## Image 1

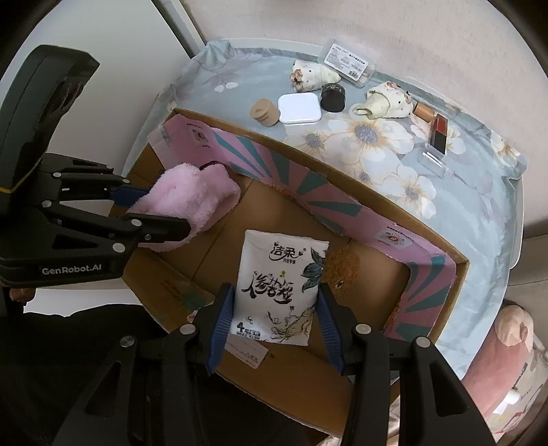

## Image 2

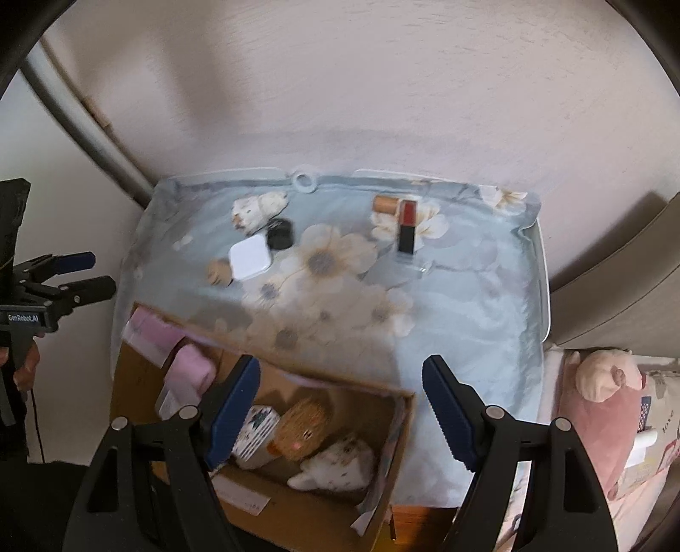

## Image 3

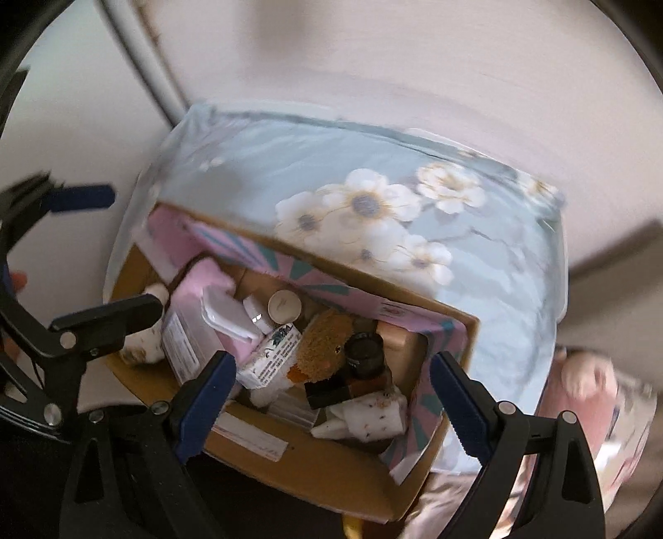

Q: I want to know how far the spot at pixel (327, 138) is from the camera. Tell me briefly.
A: Roughly 311 millimetres from the viewpoint.
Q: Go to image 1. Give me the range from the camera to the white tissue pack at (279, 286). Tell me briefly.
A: It's about 116 millimetres away.
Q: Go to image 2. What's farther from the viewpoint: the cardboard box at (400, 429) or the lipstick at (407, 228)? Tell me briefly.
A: The lipstick lies farther out.
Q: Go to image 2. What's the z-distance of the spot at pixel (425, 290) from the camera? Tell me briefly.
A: Maybe 286 millimetres.
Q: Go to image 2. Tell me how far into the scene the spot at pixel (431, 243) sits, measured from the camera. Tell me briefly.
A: Close to 305 millimetres.
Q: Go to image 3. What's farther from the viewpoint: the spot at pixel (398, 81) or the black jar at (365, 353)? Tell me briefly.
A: Looks like the spot at pixel (398, 81).
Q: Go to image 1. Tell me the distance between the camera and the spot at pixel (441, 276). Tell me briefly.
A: Maybe 124 millimetres.
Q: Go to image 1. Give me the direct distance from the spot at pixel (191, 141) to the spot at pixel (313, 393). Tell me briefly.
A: Around 259 millimetres, point to point.
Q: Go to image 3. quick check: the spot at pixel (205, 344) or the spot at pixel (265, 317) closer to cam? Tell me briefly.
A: The spot at pixel (205, 344) is in front.
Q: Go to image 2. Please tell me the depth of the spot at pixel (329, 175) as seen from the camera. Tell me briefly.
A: About 340 millimetres.
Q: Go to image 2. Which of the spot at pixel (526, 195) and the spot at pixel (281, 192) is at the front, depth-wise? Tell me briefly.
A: The nearer one is the spot at pixel (526, 195).
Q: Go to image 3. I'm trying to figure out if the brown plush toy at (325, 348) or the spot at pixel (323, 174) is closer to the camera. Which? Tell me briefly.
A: The brown plush toy at (325, 348).
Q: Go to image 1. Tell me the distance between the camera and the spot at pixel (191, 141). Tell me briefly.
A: 198 millimetres, roughly.
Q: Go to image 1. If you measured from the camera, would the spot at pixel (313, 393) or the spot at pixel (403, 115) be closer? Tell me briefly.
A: Going with the spot at pixel (313, 393).
